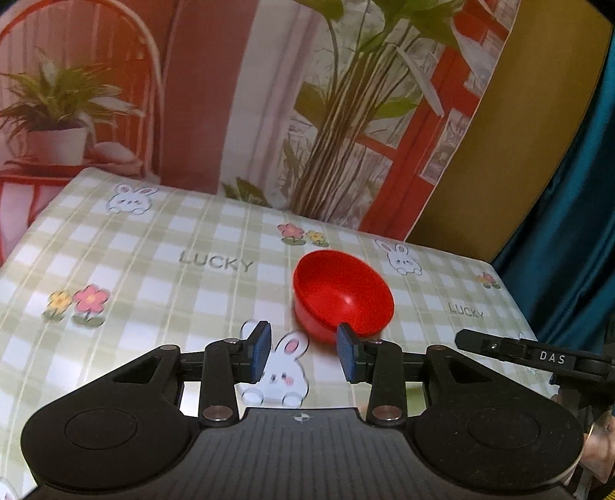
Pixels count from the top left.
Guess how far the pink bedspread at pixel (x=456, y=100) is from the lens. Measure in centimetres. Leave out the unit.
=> Can't see any pink bedspread.
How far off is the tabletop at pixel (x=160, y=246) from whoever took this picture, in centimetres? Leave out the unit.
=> 33.0
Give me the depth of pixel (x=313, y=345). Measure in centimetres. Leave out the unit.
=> 30.2
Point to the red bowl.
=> (x=342, y=295)
